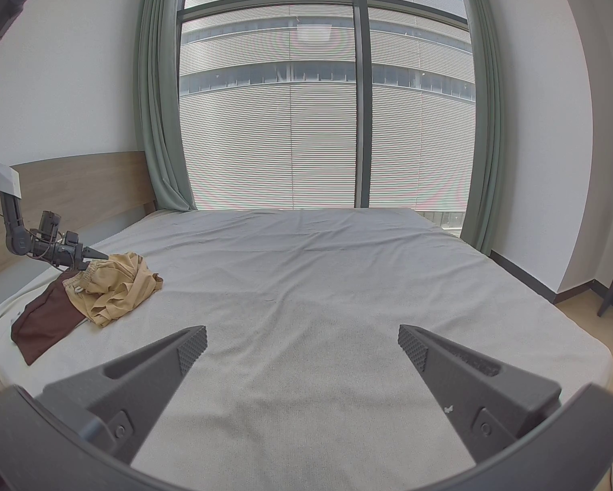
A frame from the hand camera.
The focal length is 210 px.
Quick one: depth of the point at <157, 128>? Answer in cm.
Roughly 111.5 cm.

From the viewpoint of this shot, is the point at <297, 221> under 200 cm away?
yes

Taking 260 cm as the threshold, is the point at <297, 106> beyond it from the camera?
no

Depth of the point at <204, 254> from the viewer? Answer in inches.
About 30.7 in.

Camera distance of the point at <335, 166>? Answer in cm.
About 148.9 cm.

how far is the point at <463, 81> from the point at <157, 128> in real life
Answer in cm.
My estimate is 236.3 cm.

